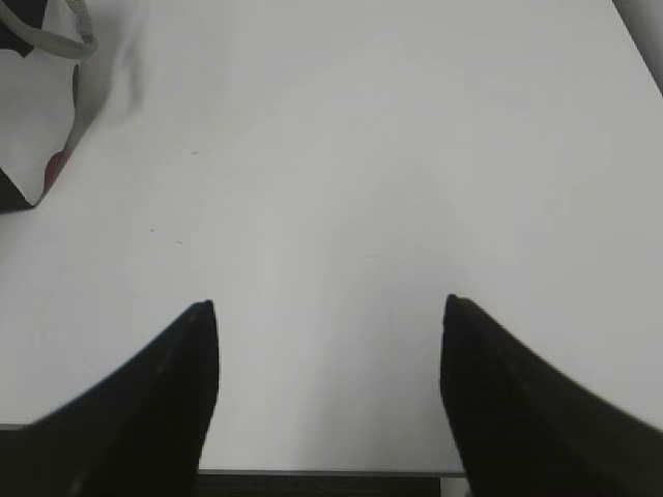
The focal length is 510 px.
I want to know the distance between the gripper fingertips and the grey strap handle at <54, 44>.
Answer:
381mm.
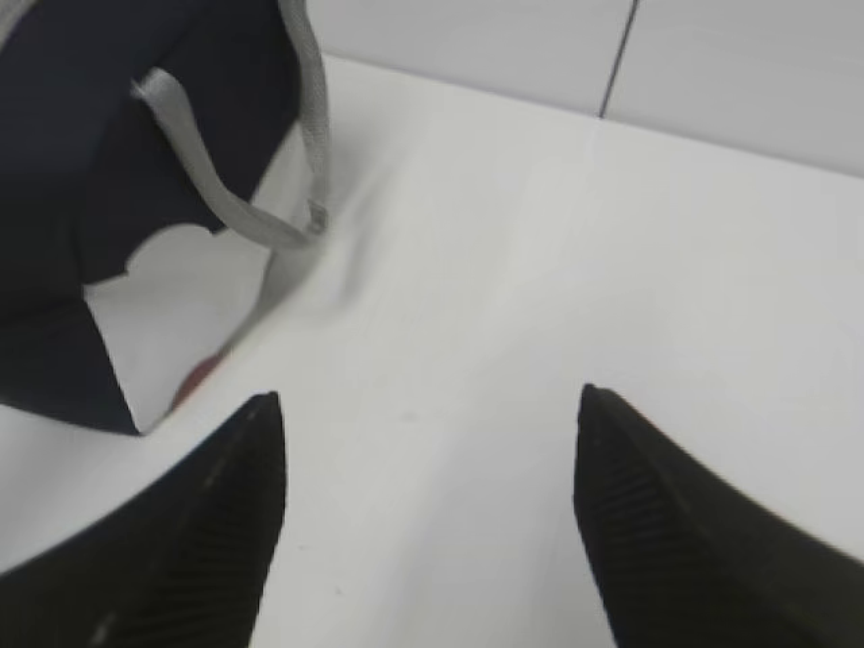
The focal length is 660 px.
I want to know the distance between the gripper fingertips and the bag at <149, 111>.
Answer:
187mm.
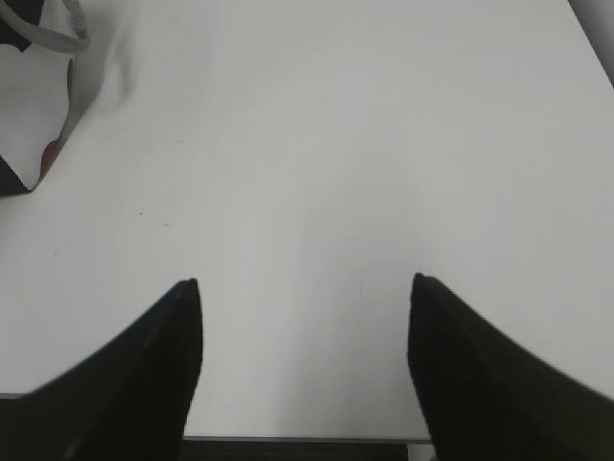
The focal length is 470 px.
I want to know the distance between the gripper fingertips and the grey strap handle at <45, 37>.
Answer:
377mm.
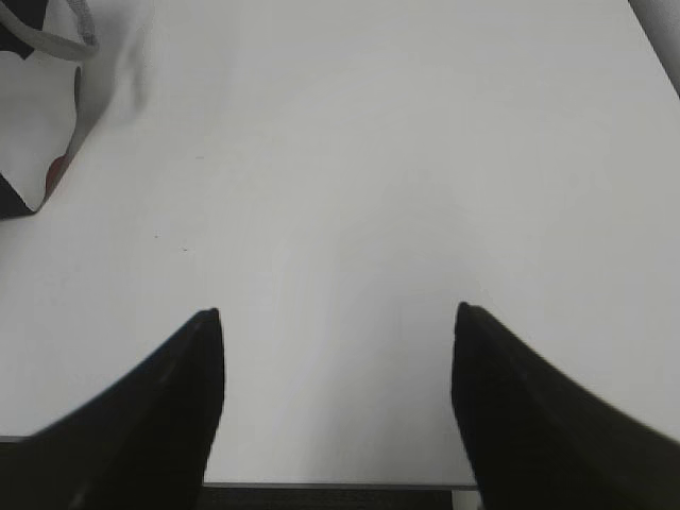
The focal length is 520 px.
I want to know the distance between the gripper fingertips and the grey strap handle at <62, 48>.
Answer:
383mm.
